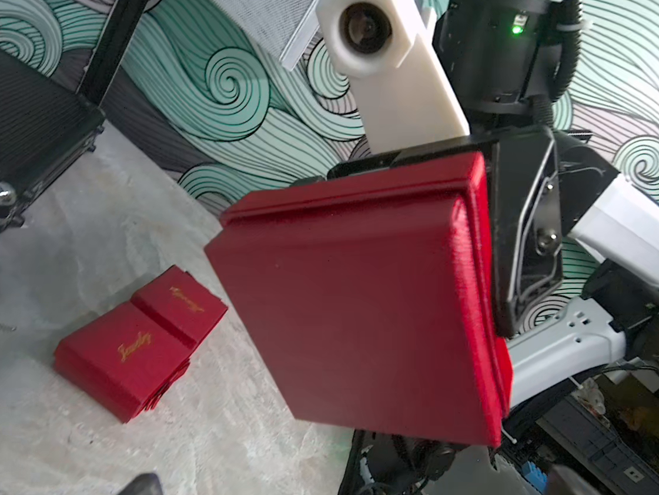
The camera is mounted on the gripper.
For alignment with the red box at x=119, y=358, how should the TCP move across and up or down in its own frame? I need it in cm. left: 20.9, down: 14.6
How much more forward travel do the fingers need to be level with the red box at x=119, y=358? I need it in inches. 8.5
